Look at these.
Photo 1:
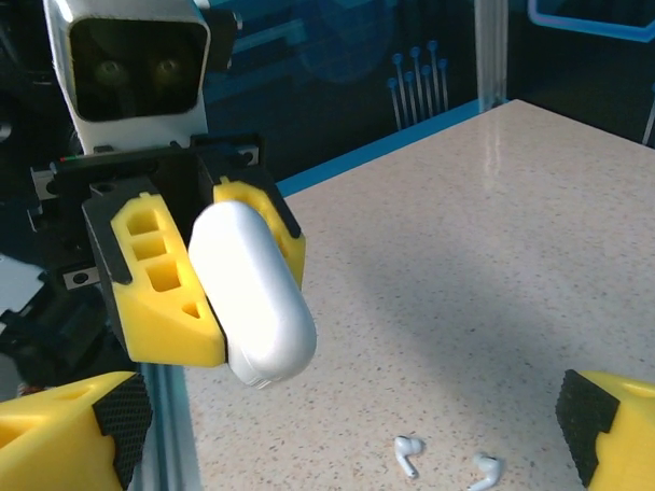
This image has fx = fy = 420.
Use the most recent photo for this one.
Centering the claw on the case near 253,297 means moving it 28mm to the left and 4mm up.
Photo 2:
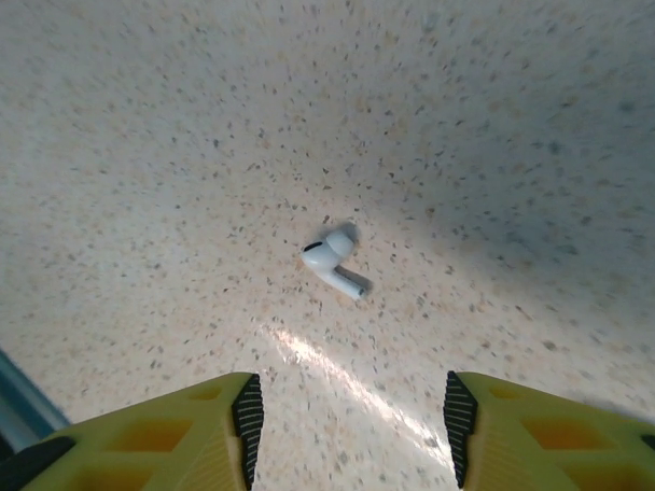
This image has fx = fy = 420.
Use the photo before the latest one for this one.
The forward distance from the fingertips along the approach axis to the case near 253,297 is 32mm.
